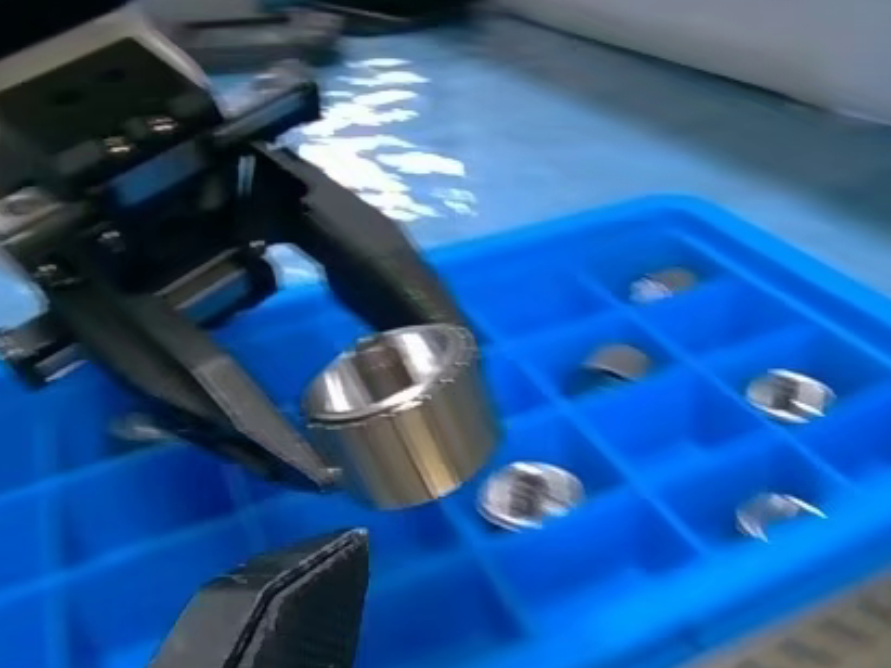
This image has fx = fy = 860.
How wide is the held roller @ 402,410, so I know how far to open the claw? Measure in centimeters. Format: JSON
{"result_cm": 3.2}

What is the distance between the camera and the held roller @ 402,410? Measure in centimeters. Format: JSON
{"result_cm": 15.0}

